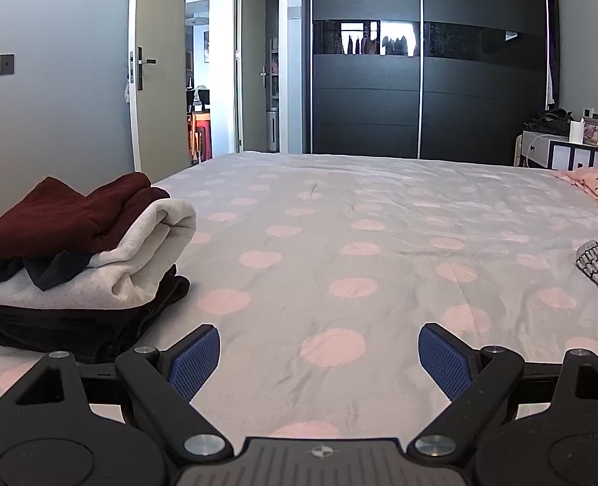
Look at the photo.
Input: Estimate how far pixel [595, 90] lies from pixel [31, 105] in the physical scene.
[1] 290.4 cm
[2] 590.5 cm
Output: 1
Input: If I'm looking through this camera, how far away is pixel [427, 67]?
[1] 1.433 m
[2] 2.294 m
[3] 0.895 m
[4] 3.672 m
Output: 2
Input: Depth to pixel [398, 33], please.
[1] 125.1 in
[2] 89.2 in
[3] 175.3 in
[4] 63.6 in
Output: 2
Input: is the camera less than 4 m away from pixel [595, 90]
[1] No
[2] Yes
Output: 2
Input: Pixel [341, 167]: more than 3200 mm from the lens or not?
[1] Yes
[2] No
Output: 2
